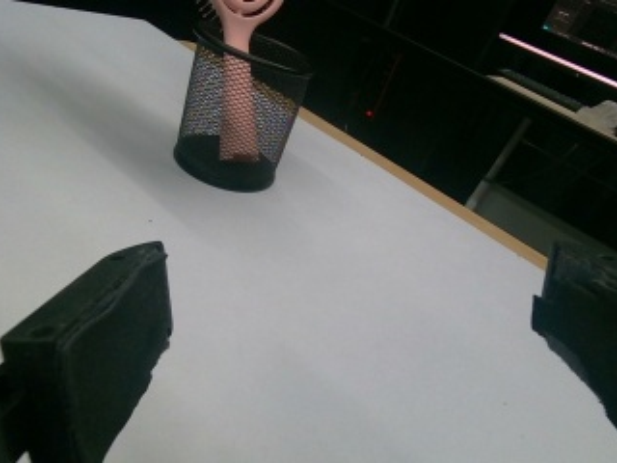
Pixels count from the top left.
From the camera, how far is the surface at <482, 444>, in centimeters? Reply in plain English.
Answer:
From the viewpoint of this photo, the surface at <482, 444> is 20.3 cm away.
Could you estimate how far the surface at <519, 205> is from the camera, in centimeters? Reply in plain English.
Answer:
From the viewpoint of this photo, the surface at <519, 205> is 163.5 cm away.
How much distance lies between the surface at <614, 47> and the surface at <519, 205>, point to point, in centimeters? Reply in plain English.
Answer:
distance from the surface at <614, 47> to the surface at <519, 205> is roughly 60.4 cm
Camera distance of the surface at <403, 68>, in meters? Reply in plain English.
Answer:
In camera coordinates, the surface at <403, 68> has a depth of 1.746 m.
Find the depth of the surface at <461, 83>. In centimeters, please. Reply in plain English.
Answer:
The surface at <461, 83> is at a depth of 109.4 cm.
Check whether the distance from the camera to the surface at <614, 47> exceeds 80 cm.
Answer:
Yes.
